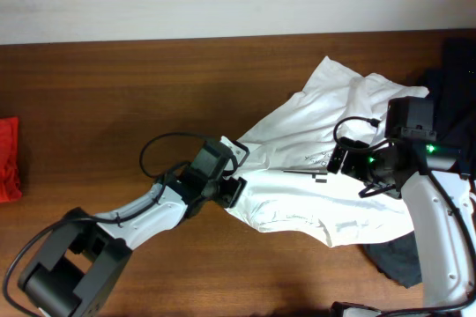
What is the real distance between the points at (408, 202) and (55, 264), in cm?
45.0
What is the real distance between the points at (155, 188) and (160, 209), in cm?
4.8
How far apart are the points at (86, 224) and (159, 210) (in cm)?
12.9
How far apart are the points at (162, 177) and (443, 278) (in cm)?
40.1
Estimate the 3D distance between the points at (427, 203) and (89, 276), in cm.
41.0
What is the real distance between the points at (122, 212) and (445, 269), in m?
0.383
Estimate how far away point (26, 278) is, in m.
0.467
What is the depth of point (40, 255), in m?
0.468
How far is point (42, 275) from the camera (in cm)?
46.8
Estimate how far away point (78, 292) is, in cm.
45.3
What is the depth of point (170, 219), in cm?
60.9
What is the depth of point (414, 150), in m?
0.524
